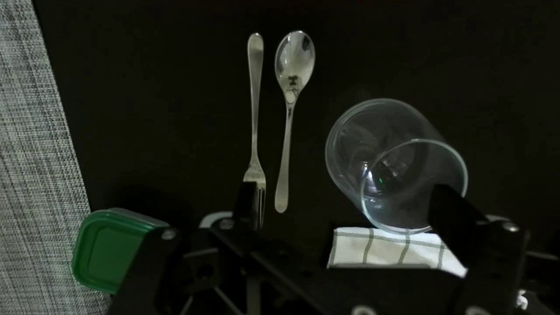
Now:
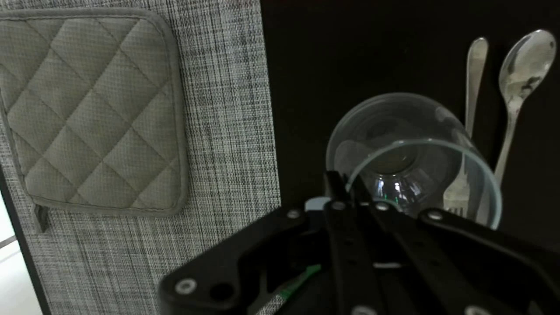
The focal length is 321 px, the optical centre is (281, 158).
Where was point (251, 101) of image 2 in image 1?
[33, 84]
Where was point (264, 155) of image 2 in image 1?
[59, 143]
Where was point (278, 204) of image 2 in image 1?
[83, 193]
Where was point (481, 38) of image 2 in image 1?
[256, 34]
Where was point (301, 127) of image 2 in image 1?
[95, 113]
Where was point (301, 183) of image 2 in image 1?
[105, 172]
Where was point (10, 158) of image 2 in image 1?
out of view
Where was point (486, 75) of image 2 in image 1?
[265, 69]
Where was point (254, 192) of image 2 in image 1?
[54, 182]
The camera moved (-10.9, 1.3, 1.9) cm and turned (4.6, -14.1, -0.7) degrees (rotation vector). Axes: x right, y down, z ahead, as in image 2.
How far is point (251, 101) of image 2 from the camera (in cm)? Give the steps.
Match in image 1: (33, 84)
Lens distortion: small
With the camera's turn undone = (33, 84) rotated by (-4.6, 14.1, 0.7) degrees = (144, 117)
Parallax in x = 144 - 251 = -107 px
Pixels from centre = 144 - 281 = -137 px
Depth = (focal length · move right - pixels from centre · move ahead) / parallax = (321 · (-10.9) - (-137) · 1.9) / (-107) = (-3498.9 - (-260.3)) / (-107) = -3238.6 / (-107) = 30.3 cm
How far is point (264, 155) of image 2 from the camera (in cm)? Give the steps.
Match in image 1: (59, 143)
Lens distortion: small
With the camera's turn undone = (59, 143) rotated by (-4.6, 14.1, 0.7) degrees = (161, 167)
Parallax in x = 161 - 264 = -103 px
Pixels from centre = 161 - 281 = -120 px
Depth = (focal length · move right - pixels from centre · move ahead) / parallax = (321 · (-10.9) - (-120) · 1.9) / (-103) = (-3498.9 - (-228)) / (-103) = -3270.9 / (-103) = 31.8 cm
